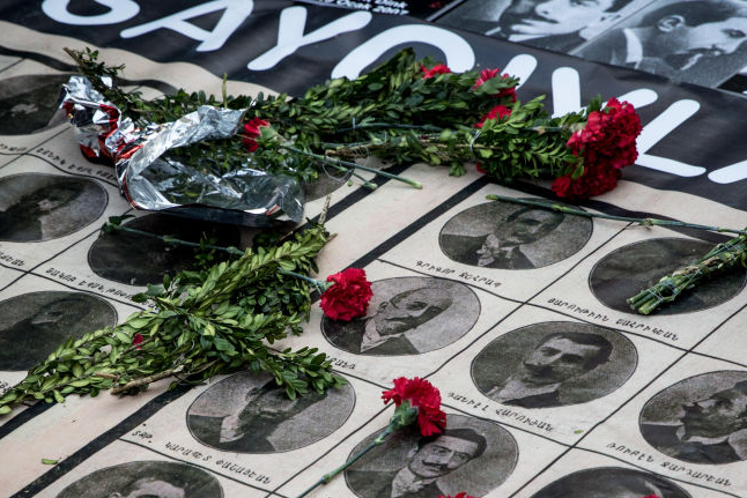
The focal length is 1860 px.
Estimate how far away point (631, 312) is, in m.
1.674
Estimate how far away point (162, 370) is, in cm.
163.7
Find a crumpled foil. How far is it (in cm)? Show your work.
Position in the image: (175, 175)
Endpoints: (61, 103), (300, 214)
Apparent span = √((300 - 61)² + (214 - 103)²) = 264 px
True span ≈ 25.4 cm
Depth = focal length · true span / apparent span = 1860 · 25.4 / 264 = 179.0 cm
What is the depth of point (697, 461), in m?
1.513
